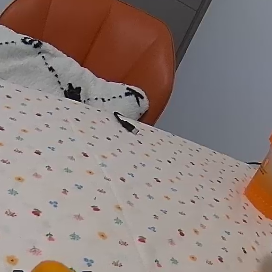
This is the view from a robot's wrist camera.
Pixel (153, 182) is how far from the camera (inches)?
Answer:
15.1 in
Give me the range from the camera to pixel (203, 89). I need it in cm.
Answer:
169.0 cm
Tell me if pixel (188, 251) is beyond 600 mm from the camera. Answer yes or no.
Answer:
no
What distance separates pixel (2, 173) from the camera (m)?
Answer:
0.262 m
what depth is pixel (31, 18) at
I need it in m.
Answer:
0.846 m
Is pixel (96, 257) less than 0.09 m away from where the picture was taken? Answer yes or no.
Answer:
no
